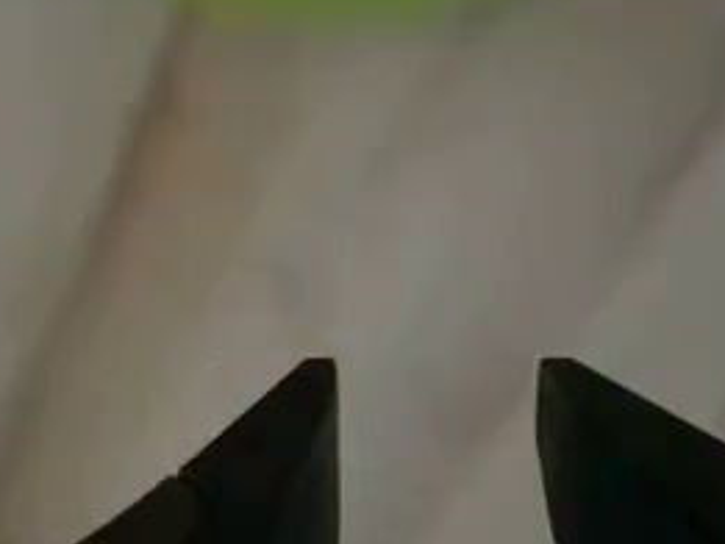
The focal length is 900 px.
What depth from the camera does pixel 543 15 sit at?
0.231 meters

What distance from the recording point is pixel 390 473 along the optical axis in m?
0.296

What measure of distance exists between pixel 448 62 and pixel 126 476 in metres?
0.184

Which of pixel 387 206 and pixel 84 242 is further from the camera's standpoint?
pixel 84 242

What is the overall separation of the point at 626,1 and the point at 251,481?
0.191 m

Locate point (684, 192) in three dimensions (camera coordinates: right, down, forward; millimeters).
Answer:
(87, -21, 241)

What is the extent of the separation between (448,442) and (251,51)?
0.443ft

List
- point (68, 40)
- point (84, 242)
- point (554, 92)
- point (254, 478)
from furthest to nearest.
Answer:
point (84, 242) > point (68, 40) > point (554, 92) > point (254, 478)

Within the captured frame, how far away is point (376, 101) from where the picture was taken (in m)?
0.249

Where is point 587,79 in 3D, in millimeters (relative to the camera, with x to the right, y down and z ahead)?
(59, -51, 235)

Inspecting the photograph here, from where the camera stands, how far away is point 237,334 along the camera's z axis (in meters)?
0.287

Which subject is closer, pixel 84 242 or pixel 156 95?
pixel 156 95

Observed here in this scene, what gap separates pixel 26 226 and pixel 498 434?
0.164 meters

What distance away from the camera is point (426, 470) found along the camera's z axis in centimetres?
29.3

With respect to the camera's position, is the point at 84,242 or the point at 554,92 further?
the point at 84,242

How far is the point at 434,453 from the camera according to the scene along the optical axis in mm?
290

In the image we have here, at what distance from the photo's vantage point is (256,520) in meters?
0.066

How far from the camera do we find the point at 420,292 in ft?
0.882

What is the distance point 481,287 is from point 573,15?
0.265ft

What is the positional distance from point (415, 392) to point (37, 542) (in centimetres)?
16.4

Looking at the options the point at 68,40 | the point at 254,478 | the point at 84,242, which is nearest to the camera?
the point at 254,478

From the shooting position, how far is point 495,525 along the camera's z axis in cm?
29.6

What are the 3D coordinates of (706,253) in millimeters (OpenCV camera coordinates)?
(95, -5, 247)
